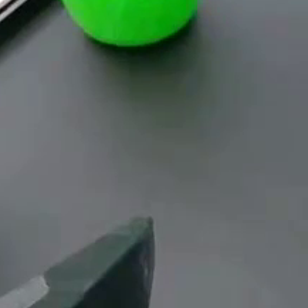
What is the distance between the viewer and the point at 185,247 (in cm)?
30.2

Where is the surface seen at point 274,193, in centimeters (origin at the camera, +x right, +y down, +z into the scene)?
(8.5, 2.8, 31.3)

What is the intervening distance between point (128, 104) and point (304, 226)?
17.1 cm

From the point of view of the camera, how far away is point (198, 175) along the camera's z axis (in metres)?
0.331

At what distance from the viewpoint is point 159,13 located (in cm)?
37.5

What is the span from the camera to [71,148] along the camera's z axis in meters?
0.364

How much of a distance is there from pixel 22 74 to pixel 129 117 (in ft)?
0.365

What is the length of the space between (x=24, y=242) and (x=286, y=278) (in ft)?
0.575

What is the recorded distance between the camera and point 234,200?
1.034 ft

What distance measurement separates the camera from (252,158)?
1.092 ft

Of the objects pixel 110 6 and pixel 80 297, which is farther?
pixel 110 6

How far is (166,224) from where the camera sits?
1.028 ft

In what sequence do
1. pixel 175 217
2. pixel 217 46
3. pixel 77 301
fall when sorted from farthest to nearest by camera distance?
pixel 217 46 > pixel 175 217 > pixel 77 301

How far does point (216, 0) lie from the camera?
1.436 feet

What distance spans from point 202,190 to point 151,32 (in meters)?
0.148

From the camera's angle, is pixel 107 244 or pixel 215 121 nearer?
pixel 107 244

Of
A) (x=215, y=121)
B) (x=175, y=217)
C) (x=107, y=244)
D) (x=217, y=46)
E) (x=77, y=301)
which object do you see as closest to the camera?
(x=77, y=301)

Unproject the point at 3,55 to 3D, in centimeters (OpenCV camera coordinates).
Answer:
(-13.1, -8.7, 43.5)

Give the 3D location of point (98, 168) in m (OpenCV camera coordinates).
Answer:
(-0.039, 0.011, 0.349)

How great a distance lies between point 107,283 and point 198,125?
0.935ft

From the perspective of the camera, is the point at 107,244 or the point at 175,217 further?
the point at 175,217

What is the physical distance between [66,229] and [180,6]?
0.199 m

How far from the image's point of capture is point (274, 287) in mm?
276
